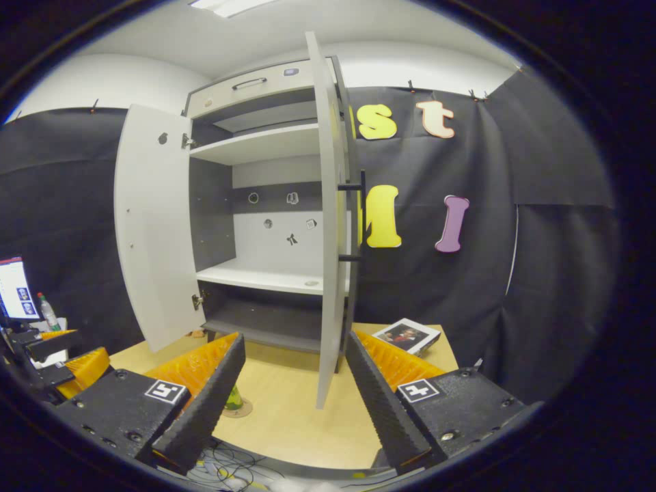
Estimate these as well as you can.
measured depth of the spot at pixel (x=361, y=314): 42 inches
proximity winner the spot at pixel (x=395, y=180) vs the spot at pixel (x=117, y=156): the spot at pixel (x=117, y=156)
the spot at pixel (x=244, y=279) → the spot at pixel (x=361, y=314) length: 27 inches
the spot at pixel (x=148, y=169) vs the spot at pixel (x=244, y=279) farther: the spot at pixel (x=244, y=279)
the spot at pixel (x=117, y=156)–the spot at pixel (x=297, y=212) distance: 24 inches
